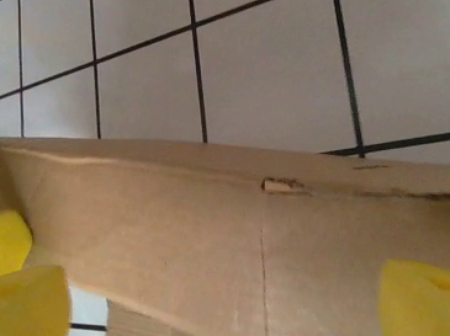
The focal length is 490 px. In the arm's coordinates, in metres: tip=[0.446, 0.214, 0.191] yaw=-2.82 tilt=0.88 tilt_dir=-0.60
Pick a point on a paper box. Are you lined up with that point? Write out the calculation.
Paper box: pixel (237, 259)
Spot straight below the gripper: (289, 272)
Gap right in the picture ≈ -0.013 m
Gap up in the picture ≈ 0.003 m
Picture right, in the arm's axes = (cos(yaw), sin(yaw)) = (cos(-2.82), sin(-2.82)) = (-0.949, -0.316)
Picture up, in the arm's axes = (-sin(yaw), cos(yaw)) = (0.316, -0.949)
Move = gap right * picture right + gap up * picture up = -0.013 * (-0.949, -0.316) + 0.003 * (0.316, -0.949) = (0.013, 0.001) m
New position = tip + move = (0.446, 0.214) + (0.013, 0.001) = (0.459, 0.215) m
Distance to move = sqrt(0.013^2 + 0.001^2) = 0.013 m
Lined up (within 0.02 m)? 0.013 < 0.02, so yes
